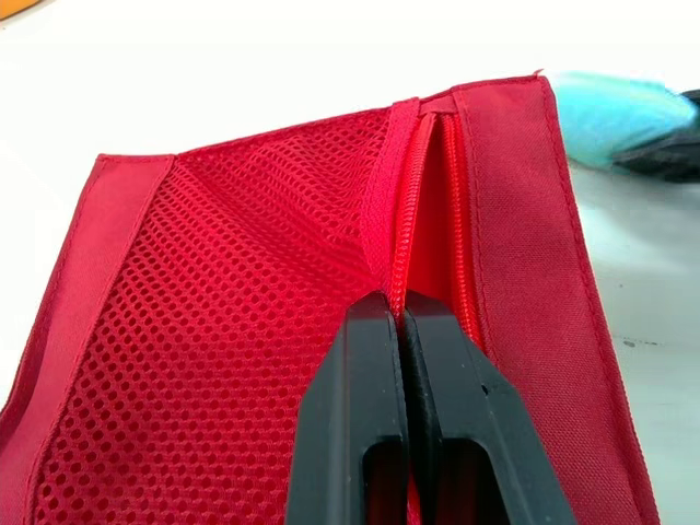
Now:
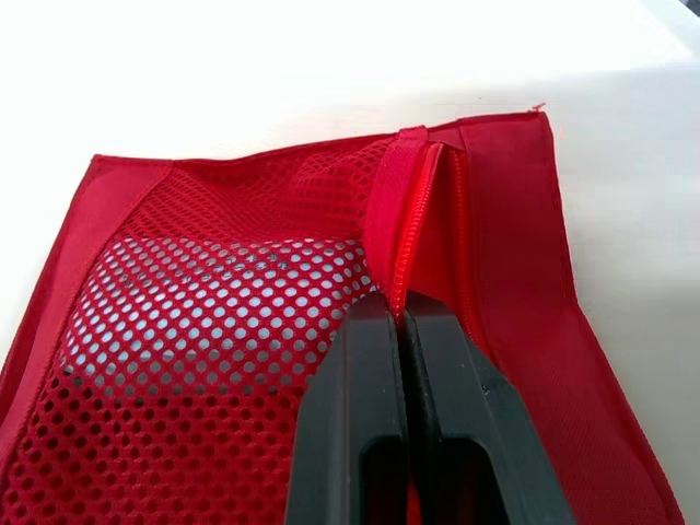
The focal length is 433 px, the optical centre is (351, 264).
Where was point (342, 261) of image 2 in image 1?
moved
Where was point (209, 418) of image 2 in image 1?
moved
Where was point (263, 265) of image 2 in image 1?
moved
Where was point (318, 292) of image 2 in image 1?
moved
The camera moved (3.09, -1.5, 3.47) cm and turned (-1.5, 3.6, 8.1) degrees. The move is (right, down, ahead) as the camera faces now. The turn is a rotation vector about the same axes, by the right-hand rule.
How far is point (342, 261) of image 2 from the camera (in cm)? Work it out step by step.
Match in image 1: it moved, so can't triangulate
Estimated depth ≈ 10.8 cm
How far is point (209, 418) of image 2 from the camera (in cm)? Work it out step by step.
Match in image 1: it moved, so can't triangulate
Estimated depth ≈ 9.3 cm
